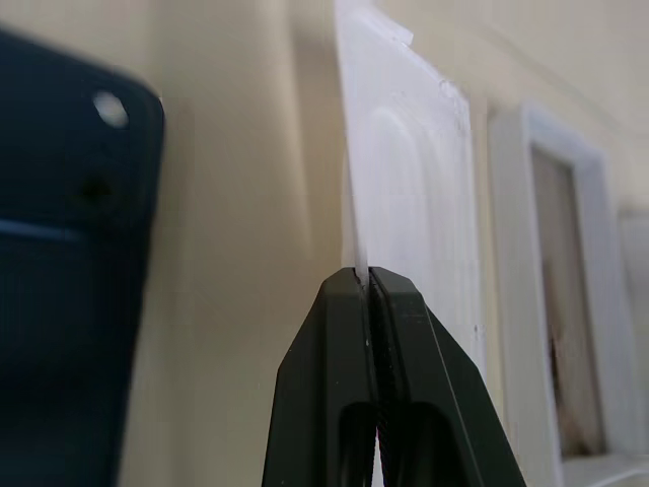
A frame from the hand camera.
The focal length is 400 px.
* **depth at the spot at x=413, y=309:** 7.3 cm
* **estimated depth of the spot at x=304, y=62:** 14.7 cm
* **the spot at x=315, y=213 vs the spot at x=590, y=279 nearer:** The spot at x=315, y=213
* **lens-to-spot at x=294, y=206 distance:** 13.3 cm
